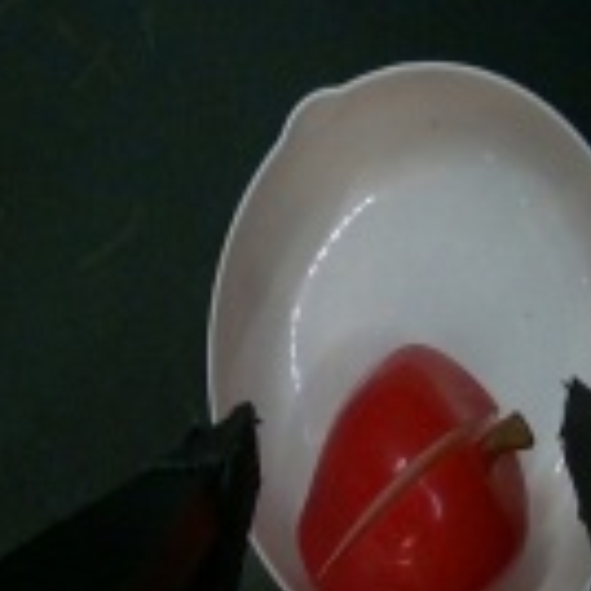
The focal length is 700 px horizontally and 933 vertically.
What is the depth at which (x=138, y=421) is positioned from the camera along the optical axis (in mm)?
203

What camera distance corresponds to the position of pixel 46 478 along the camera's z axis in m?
0.204

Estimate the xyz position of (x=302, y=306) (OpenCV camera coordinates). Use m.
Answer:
(0.002, 0.002, 0.193)

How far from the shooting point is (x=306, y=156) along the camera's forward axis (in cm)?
18.5

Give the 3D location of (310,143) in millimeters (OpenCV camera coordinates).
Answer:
(4, -30, 184)

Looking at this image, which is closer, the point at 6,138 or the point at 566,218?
the point at 566,218

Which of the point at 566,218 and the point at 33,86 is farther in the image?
the point at 33,86

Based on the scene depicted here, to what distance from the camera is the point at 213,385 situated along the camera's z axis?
184mm

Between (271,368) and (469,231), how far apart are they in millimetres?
61

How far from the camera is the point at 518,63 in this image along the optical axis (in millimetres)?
198

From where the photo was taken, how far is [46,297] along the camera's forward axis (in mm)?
210

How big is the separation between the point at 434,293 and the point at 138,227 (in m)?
0.087

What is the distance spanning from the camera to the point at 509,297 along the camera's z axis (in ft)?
0.603

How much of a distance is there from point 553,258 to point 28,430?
152 mm

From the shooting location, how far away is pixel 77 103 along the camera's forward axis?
8.49 inches

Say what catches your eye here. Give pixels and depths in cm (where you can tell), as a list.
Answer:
- apple (425, 500)
- pan (425, 205): 18.9 cm

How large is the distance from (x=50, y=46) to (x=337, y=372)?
114 millimetres
